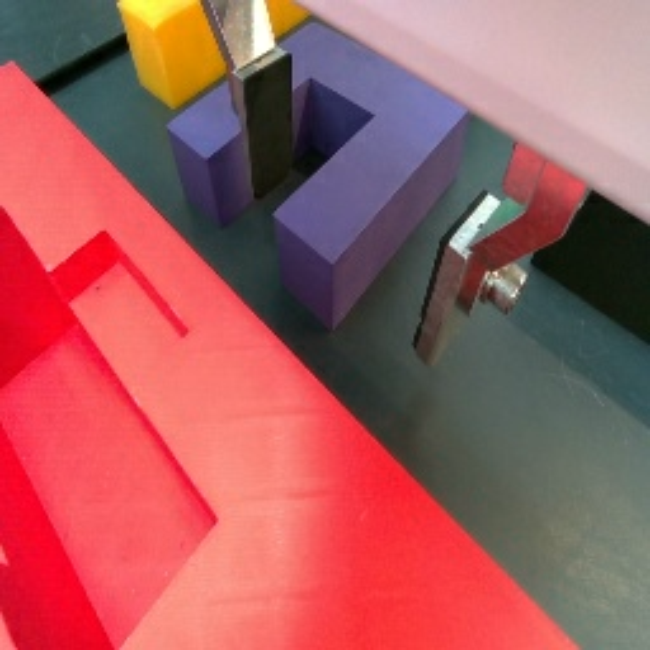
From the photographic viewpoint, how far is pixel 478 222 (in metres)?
0.11

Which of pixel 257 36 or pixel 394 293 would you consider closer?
pixel 257 36

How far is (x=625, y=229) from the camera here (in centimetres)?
14.1

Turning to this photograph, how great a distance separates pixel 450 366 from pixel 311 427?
0.09 m

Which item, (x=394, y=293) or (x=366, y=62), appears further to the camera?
(x=366, y=62)

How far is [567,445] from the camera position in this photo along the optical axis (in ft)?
0.45

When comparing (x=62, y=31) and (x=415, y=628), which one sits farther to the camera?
(x=62, y=31)

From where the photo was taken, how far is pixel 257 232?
0.617 feet

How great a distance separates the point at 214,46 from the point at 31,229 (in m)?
0.17

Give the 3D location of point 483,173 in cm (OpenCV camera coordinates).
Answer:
(8.6, -6.0, 20.4)

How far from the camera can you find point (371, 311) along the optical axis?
0.17 meters

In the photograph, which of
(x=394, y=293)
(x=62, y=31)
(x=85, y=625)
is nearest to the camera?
(x=85, y=625)

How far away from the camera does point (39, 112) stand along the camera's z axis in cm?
14.0

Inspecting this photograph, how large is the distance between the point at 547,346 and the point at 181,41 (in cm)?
22.1

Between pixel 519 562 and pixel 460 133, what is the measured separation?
13.6 cm

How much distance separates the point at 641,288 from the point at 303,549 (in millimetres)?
149

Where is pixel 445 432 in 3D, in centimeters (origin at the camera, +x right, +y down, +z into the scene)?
(4.5, 2.8, 14.0)

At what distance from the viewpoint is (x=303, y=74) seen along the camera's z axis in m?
0.19

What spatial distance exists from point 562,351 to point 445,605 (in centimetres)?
11.6

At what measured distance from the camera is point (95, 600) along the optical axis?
111 mm

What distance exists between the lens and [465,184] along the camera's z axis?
7.88 inches

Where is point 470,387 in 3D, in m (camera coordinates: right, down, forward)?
(0.057, 0.017, 0.148)

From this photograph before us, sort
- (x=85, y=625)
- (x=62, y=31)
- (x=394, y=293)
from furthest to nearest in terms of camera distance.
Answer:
(x=62, y=31), (x=394, y=293), (x=85, y=625)
